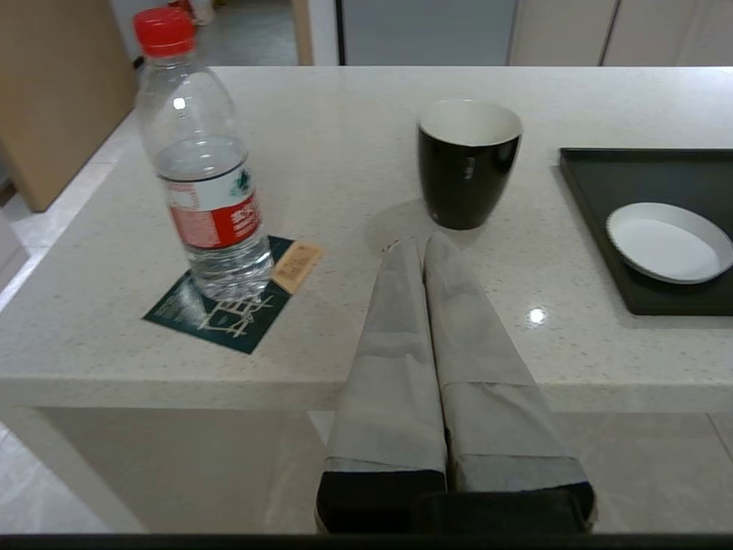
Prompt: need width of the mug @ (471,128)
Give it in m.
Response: 0.079 metres

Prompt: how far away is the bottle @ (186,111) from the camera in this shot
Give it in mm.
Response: 300 millimetres

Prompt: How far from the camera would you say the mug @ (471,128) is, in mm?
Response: 469 millimetres

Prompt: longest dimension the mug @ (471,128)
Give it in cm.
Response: 12.0 centimetres

